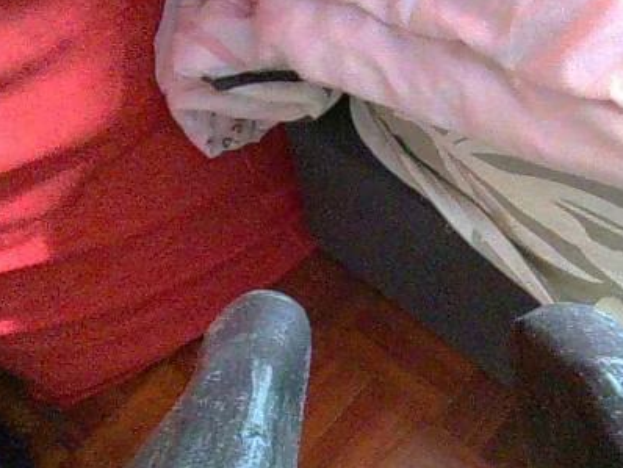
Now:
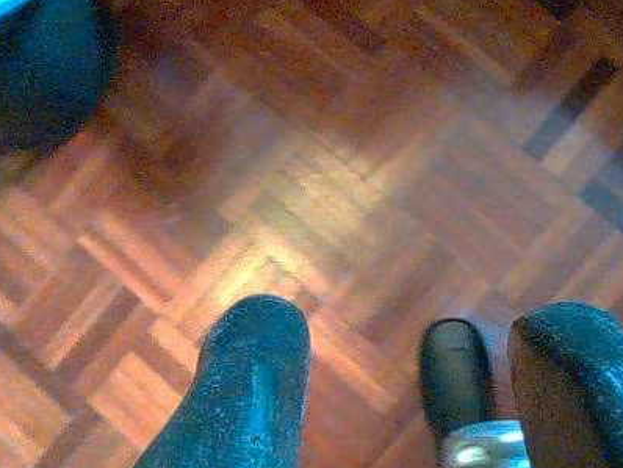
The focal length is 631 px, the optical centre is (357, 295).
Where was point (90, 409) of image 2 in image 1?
out of view
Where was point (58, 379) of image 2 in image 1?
out of view
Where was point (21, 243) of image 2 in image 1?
out of view
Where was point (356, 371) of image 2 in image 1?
out of view
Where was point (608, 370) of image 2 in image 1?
on the gripper
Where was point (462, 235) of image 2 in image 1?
out of view
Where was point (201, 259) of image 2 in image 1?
out of view
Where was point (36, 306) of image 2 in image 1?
out of view
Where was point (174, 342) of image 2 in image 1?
out of view
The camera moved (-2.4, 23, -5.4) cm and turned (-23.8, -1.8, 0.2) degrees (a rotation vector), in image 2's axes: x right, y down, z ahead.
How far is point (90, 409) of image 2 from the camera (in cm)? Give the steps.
In image 1: out of view, so can't triangulate
Depth ≈ 68.2 cm
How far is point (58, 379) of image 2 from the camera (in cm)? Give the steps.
In image 1: out of view, so can't triangulate
Depth ≈ 68.5 cm
